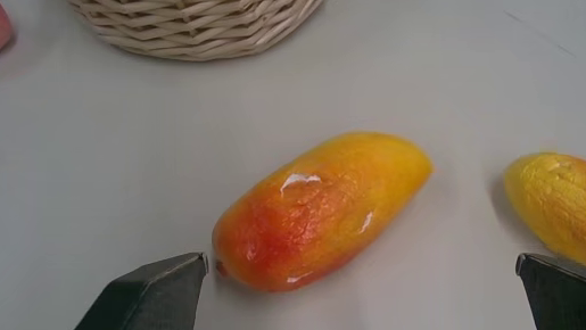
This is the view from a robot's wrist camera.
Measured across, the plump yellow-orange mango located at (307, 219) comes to 5.3 cm.
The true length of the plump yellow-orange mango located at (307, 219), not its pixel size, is 11.0 cm.
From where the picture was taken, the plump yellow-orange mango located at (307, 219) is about 19.8 cm away.
